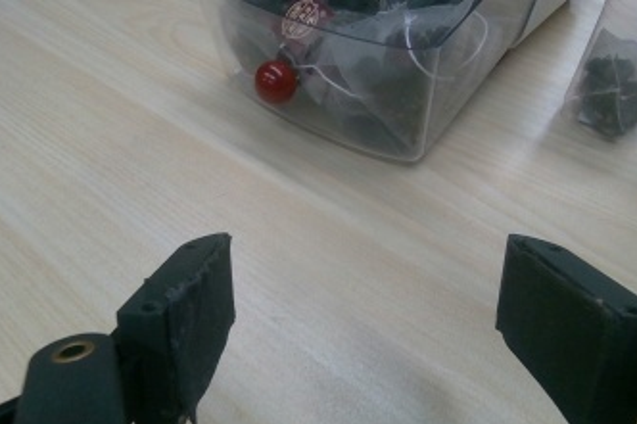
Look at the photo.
The small red knob at (275, 75) appears at a camera distance of six inches.
